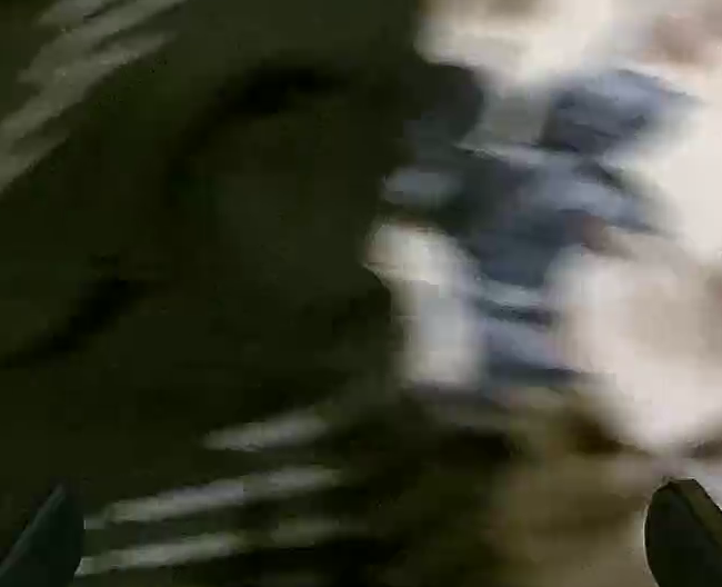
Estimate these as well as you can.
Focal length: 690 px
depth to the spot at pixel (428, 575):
21 cm.
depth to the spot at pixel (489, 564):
21 cm.
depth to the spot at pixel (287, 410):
23 cm.
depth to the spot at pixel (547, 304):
21 cm.
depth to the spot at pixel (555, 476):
20 cm.
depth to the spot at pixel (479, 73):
23 cm.
